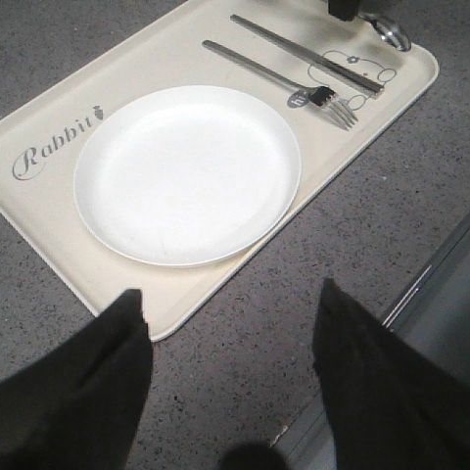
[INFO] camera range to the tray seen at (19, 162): 42.7 centimetres
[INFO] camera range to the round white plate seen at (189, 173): 40.3 centimetres
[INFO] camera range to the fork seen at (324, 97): 42.9 centimetres
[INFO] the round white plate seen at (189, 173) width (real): 18.1 centimetres
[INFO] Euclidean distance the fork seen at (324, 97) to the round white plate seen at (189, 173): 14.0 centimetres
